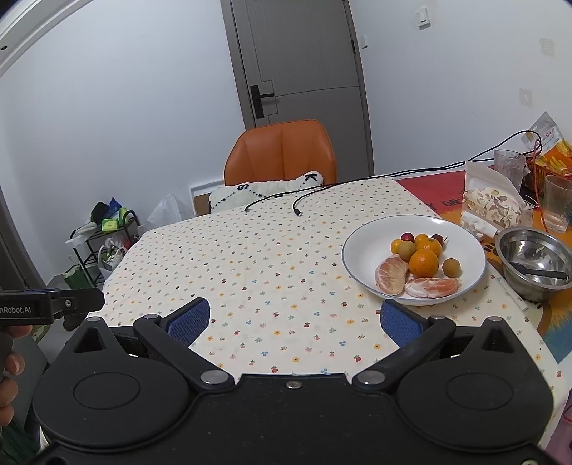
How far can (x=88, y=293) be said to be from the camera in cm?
16.1

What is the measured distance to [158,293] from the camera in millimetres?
420

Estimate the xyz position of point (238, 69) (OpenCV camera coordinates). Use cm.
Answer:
(-37.7, -111.8, 151.7)

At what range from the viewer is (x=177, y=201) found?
66.97 inches

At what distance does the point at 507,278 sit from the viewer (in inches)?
10.80

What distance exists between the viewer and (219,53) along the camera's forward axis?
1.448 meters

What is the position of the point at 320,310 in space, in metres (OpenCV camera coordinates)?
(0.033, 0.095, 0.333)

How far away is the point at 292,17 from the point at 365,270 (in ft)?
6.113

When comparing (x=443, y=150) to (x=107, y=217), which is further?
(x=107, y=217)

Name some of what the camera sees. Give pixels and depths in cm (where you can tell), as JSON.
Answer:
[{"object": "white plate", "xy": [371, 246], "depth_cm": 40.8}, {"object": "steel bowl", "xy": [532, 260]}]

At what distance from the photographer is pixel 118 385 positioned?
4.5 centimetres

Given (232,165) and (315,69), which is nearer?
(232,165)

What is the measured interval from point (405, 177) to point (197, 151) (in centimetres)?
150.0

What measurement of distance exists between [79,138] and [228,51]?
1338mm

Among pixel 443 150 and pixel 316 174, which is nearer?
pixel 316 174

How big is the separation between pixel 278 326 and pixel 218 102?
1721 mm

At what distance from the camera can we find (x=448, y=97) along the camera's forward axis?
2.927ft

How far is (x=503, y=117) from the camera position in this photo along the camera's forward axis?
0.634 m
